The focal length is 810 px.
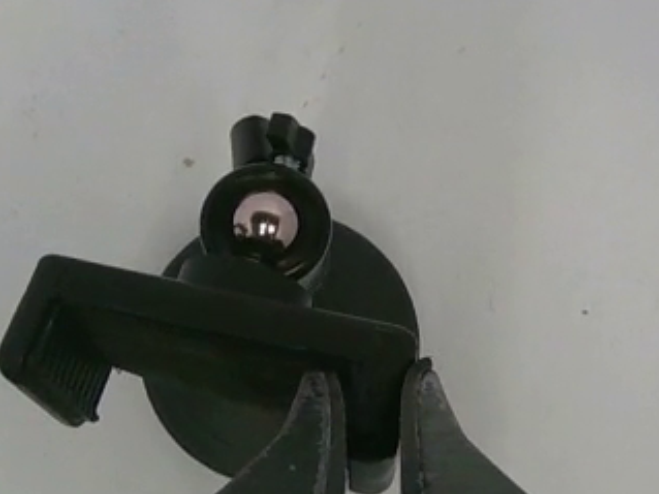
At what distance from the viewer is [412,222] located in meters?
0.353

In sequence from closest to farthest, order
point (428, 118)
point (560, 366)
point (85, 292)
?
1. point (85, 292)
2. point (560, 366)
3. point (428, 118)

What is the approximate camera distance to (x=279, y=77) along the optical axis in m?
0.367

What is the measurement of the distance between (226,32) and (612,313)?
0.212 metres

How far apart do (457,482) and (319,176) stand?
273 millimetres

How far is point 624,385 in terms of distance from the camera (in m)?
0.339

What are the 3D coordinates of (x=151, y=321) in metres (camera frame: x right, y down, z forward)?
(-0.032, 0.014, 0.149)

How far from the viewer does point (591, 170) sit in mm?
363

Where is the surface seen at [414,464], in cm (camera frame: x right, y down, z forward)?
(1.0, 2.7, 9.8)

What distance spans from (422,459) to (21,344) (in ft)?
0.279

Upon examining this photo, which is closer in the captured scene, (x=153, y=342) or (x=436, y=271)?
(x=153, y=342)

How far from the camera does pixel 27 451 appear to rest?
0.324 m

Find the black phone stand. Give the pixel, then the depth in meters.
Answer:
[211,337], 0.147 meters

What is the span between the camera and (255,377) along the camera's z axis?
15.2 cm

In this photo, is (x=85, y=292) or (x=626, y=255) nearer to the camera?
(x=85, y=292)

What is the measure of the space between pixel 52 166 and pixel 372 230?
0.139 metres

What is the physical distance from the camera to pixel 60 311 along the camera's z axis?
154mm

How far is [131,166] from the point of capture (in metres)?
0.354
